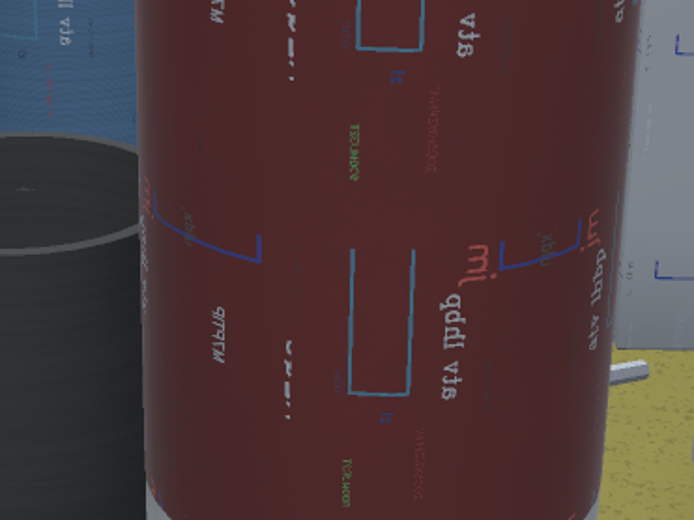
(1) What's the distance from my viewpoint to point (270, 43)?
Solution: It's about 33.4 cm away.
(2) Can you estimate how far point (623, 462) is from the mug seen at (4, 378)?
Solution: Looks like 16.1 cm.
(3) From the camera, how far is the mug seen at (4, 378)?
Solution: Estimated at 40.0 cm.
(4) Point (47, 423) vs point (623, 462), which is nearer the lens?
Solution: That's point (47, 423).
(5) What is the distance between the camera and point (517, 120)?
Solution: 33.9 cm or so.
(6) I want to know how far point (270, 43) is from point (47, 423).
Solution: Best guess: 10.6 cm.
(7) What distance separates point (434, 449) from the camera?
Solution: Looks like 35.9 cm.
